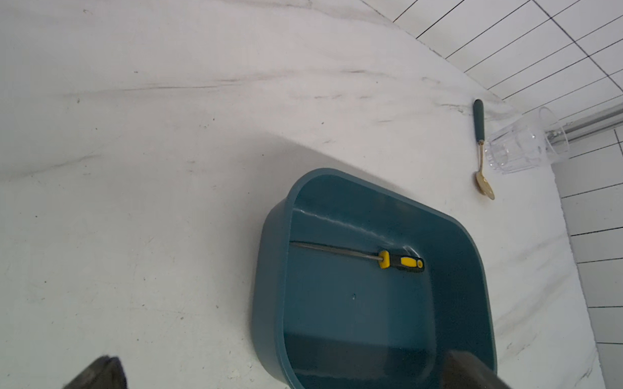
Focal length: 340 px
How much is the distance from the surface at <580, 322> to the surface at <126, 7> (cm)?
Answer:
~81.2 cm
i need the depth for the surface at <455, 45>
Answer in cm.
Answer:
I'd estimate 62.2 cm.
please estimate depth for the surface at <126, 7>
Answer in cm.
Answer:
The depth is 27.7 cm.
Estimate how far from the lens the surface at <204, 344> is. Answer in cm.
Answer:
Around 25.2 cm.
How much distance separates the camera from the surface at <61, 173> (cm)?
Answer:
It's about 21.8 cm away.
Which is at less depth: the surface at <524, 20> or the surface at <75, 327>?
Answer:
The surface at <75, 327>, it seems.
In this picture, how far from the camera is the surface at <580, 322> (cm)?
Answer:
About 65.9 cm from the camera.
